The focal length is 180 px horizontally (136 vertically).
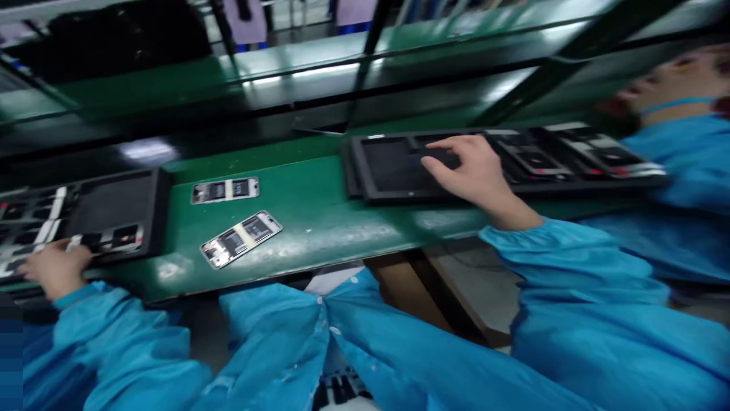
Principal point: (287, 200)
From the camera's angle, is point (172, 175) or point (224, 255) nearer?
point (224, 255)

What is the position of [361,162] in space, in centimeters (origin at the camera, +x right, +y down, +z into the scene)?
(15.9, -10.8, 38.0)

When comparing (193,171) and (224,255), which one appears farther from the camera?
(193,171)

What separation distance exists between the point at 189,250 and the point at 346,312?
0.357 metres

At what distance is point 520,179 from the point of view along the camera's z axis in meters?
0.335

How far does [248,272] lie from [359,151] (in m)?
0.415

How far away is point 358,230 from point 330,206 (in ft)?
0.289

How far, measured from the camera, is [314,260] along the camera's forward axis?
0.351 meters

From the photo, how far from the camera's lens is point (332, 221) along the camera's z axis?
38.2 centimetres

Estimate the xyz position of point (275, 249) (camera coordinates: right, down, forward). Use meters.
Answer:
(-0.025, 0.134, 0.368)

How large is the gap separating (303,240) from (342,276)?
0.839 feet

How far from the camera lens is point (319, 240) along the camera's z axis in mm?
367

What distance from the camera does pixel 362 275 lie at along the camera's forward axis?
50.4 cm

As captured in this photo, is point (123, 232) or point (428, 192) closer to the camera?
point (428, 192)

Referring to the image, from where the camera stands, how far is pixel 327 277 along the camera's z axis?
0.517 m

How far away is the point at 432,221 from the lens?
37.1 cm

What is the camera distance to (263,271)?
1.154 feet

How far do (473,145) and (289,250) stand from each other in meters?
0.376

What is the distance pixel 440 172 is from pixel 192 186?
52.6 centimetres

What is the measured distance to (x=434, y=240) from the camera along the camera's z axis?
0.386 m

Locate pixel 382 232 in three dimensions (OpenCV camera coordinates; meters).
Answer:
(0.194, 0.085, 0.363)
